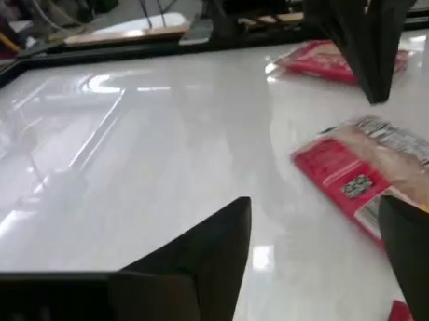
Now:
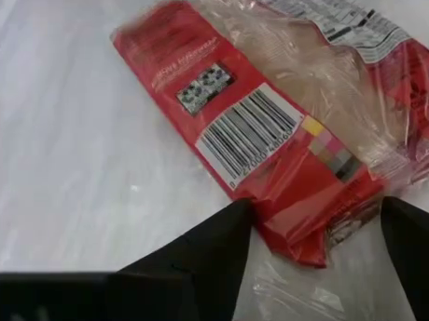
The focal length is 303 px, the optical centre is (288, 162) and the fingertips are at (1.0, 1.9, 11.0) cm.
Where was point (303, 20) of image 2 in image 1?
[407, 153]
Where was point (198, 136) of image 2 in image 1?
[355, 211]
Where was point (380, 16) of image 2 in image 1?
out of view
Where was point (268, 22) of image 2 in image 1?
[387, 154]
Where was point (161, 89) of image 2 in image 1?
[329, 186]
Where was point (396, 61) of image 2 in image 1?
out of view
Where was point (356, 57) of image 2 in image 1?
out of view
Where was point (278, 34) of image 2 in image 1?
[394, 161]
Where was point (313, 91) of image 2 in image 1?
[420, 192]
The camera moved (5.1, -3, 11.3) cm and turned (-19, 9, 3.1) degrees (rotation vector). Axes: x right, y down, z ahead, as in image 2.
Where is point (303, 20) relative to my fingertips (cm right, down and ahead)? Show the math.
In image 1: (407, 153)
Lens distortion: small
Corrected for the turn = (407, 153) rotated by (19, -9, -3.1) degrees = (357, 45)
Disparity in x = 357 - 303 = 54 px
Pixels from centre = 357 - 288 = 69 px
Depth = (focal length · move right - pixels from centre · move ahead) / disparity = (303 · 5.1 - 69 · 11.3) / 54 = (1545.3 - 779.7) / 54 = 765.6 / 54 = 14.2 cm
Right of the camera = (x - centre x) · depth / focal length = (303 - 288) · 14.2 / 303 = 0.7 cm
Down from the camera = (y - centre y) · depth / focal length = (20 - 162) · 14.2 / 303 = -6.7 cm
Offset = (right, down, depth) - fingertips = (0.7, -6.7, 14.2) - (1.0, 1.9, 11.0) = (-0.3, -8.6, 3.2) cm
Between the fingers? no
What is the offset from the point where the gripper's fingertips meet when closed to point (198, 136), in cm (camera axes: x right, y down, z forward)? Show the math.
In image 1: (355, 211)
Lens distortion: small
Corrected for the turn = (355, 211) rotated by (19, -9, -3.1) degrees = (306, 107)
Disparity in x = 306 - 198 = 108 px
Pixels from centre = 306 - 288 = 18 px
Depth = (focal length · move right - pixels from centre · move ahead) / disparity = (303 · 5.1 - 18 · 11.3) / 108 = (1545.3 - 203.4) / 108 = 1341.9 / 108 = 12.4 cm
Right of the camera = (x - centre x) · depth / focal length = (198 - 288) · 12.4 / 303 = -3.7 cm
Down from the camera = (y - centre y) · depth / focal length = (136 - 162) · 12.4 / 303 = -1.1 cm
Offset = (right, down, depth) - fingertips = (-3.7, -1.1, 12.4) - (1.0, 1.9, 11.0) = (-4.7, -3.0, 1.4) cm
Between the fingers? no
